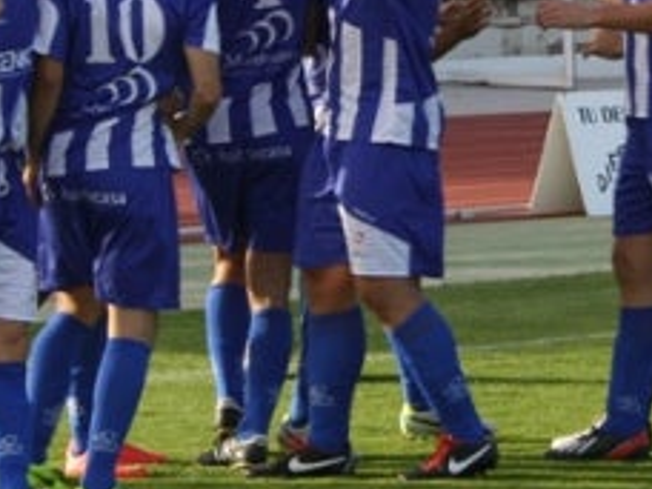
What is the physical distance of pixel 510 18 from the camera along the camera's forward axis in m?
32.7

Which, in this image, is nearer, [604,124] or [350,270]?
[350,270]

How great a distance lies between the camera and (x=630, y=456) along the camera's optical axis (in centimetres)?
978

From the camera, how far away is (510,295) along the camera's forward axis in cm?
1478

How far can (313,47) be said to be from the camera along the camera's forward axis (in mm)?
10005

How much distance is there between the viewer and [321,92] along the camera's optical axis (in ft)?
32.6

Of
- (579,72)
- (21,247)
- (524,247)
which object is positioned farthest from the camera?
(579,72)

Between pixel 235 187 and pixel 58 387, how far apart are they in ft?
3.25

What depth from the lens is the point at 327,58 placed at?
984cm

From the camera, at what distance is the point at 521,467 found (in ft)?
32.0

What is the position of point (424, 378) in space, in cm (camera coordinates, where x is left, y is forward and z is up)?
(-28, 940, -38)

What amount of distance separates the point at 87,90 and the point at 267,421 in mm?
1358

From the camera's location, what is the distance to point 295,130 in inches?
392

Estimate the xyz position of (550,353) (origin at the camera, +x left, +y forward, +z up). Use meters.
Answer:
(-0.85, 12.64, -0.41)

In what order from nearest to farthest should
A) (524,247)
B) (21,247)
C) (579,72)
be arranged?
(21,247)
(524,247)
(579,72)

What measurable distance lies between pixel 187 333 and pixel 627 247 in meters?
4.02

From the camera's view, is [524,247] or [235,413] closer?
[235,413]

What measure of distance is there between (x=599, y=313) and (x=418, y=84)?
16.1 ft

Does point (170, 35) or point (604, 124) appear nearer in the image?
point (170, 35)

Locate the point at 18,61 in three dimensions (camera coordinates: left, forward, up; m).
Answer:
(0.81, 8.79, 0.48)

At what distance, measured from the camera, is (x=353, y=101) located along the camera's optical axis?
30.3 feet

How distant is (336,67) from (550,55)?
23.3m

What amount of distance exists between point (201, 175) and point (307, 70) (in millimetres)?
454
